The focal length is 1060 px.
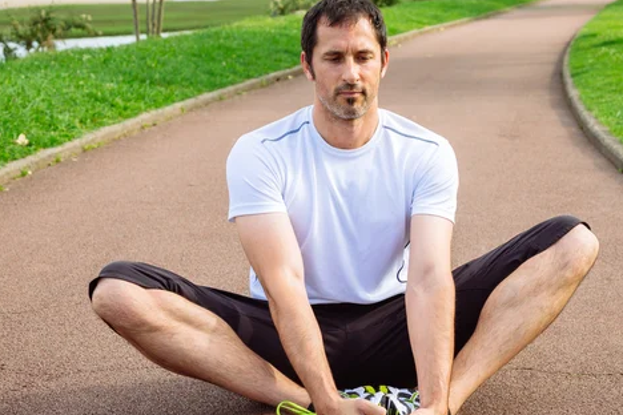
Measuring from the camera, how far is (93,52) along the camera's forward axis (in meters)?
15.8

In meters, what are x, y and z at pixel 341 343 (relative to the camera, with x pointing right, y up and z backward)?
(0.11, -0.50, -3.85)

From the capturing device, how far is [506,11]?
3594 cm

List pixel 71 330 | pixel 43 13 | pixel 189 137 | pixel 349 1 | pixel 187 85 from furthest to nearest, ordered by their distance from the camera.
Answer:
pixel 43 13 → pixel 187 85 → pixel 189 137 → pixel 71 330 → pixel 349 1

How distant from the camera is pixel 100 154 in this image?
9837 millimetres

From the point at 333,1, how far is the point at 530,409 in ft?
5.63

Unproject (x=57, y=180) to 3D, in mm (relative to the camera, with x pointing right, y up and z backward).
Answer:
(-2076, 223, -8727)

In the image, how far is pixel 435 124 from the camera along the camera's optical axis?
1167cm

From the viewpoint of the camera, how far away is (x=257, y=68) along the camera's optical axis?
52.0 ft

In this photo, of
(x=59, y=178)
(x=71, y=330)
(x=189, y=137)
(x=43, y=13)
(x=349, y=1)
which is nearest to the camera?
(x=349, y=1)

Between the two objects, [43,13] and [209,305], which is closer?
[209,305]

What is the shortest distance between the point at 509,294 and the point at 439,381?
57 centimetres

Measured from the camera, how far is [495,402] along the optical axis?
4107mm

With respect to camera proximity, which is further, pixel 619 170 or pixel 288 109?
pixel 288 109

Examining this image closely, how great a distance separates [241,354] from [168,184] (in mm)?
4897

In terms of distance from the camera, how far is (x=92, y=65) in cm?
1405

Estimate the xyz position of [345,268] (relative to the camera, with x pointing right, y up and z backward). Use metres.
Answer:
(0.12, -0.22, -3.82)

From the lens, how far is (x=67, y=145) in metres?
9.69

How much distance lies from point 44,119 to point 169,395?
21.4ft

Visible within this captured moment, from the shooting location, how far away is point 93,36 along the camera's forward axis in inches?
1005

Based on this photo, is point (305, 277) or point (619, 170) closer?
point (305, 277)

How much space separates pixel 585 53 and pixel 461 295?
15.3m

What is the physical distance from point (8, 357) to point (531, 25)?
25321mm
